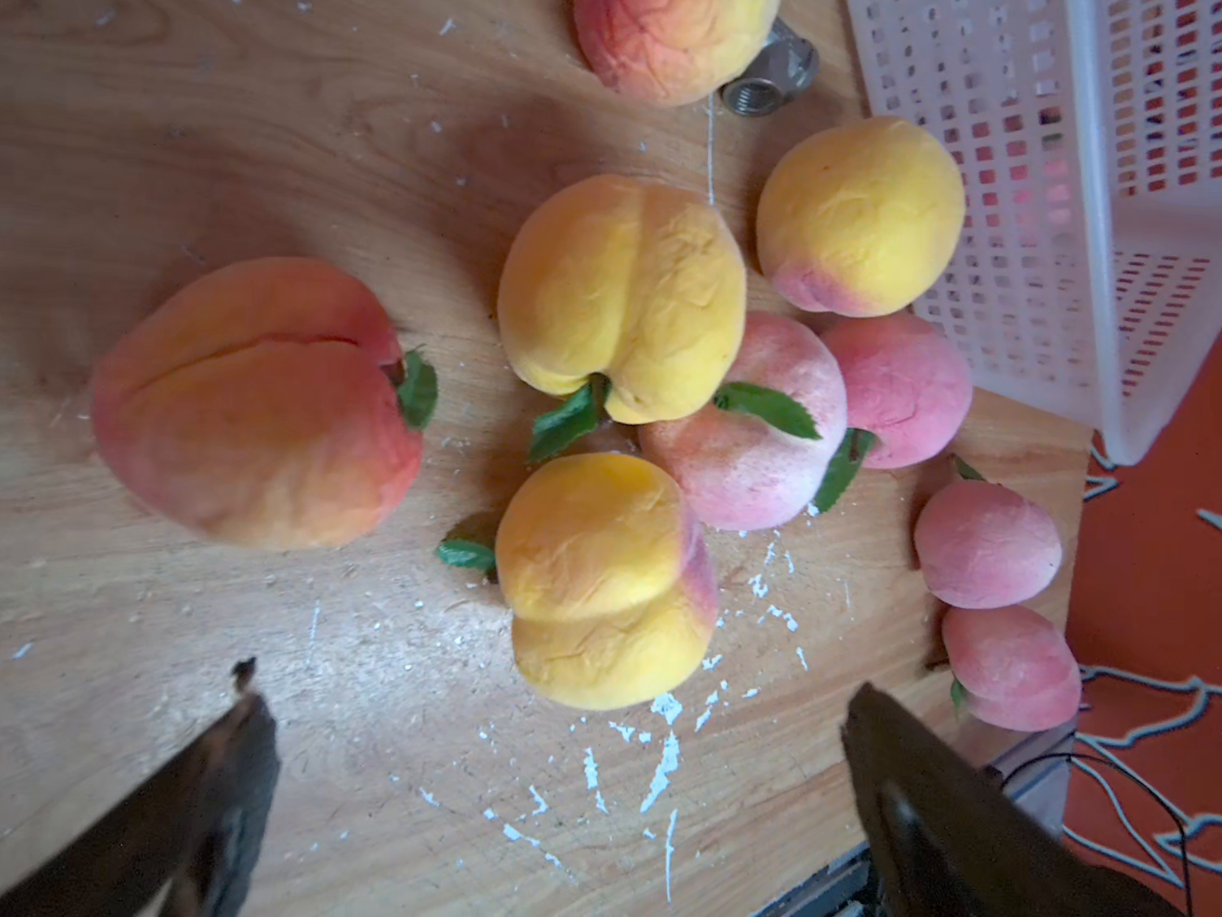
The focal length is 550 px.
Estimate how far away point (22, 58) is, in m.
0.136
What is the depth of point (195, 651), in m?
0.168
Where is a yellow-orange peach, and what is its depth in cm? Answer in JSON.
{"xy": [255, 434], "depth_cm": 11.5}
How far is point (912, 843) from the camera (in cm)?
7.6
